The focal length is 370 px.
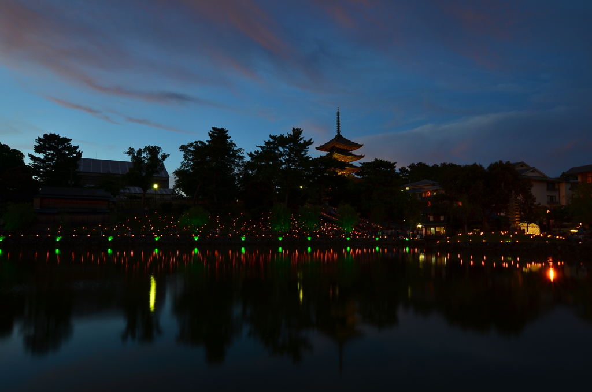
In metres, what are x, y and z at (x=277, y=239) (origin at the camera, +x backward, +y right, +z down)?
(-40.38, -1.98, 4.69)

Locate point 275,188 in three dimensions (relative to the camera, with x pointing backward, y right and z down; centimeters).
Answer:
(-4731, -262, -92)

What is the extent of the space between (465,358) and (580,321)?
174 inches

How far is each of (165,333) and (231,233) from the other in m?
35.5

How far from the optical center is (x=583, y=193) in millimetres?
31500

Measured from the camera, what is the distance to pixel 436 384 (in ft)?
18.5

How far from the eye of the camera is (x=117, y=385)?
5.54 m

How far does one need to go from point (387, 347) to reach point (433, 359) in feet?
3.06

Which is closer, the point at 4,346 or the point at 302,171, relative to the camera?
the point at 4,346

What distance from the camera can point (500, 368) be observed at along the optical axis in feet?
20.4

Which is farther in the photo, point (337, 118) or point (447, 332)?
point (337, 118)

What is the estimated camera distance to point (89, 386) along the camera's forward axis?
5535 mm

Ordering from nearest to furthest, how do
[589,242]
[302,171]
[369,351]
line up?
1. [369,351]
2. [589,242]
3. [302,171]

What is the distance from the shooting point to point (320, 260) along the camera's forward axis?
2369 cm

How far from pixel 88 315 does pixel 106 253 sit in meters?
22.2

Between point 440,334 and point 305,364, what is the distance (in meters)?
3.34

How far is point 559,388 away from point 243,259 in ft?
65.3

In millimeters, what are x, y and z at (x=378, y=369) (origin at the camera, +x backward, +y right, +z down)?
(-6203, 1389, 2899)

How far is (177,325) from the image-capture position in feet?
28.5

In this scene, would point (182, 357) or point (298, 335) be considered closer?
point (182, 357)

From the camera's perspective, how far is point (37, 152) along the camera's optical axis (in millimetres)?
55844

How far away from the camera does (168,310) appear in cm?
1004

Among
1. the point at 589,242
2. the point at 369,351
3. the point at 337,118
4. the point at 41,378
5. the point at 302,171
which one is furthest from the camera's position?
the point at 337,118
